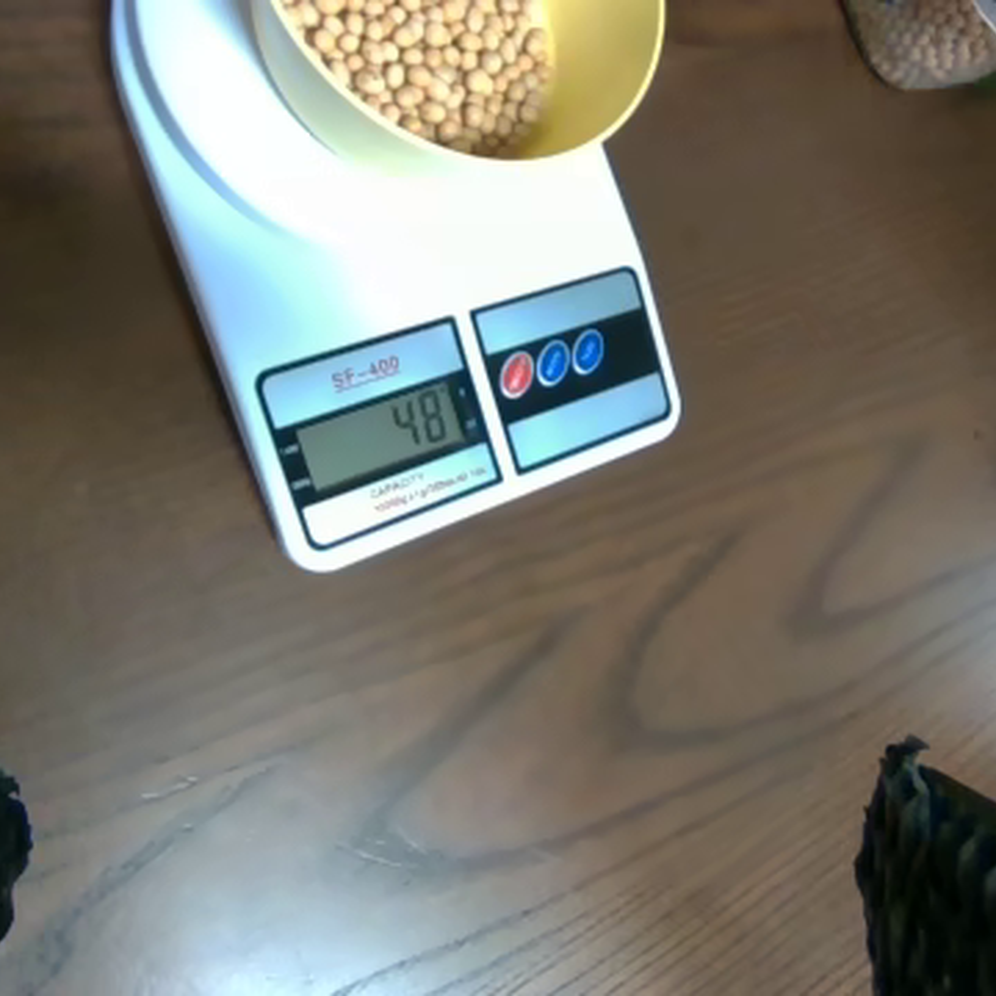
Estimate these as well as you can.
The side offset from the fingertips to the pale yellow bowl near (x=612, y=87) works out to 1.8 inches to the right.
The side offset from the fingertips to the white kitchen scale near (x=427, y=308) works out to 0.3 inches to the left.
The side offset from the fingertips to the display near (x=377, y=438) works out to 0.9 inches to the left.
Moving straight along its axis, the tool tip reaches the level of the display near (x=377, y=438) after 7.3 inches.
The forward offset of the white kitchen scale near (x=427, y=308) from the gripper's fingertips along the gripper's axis is 8.2 inches.
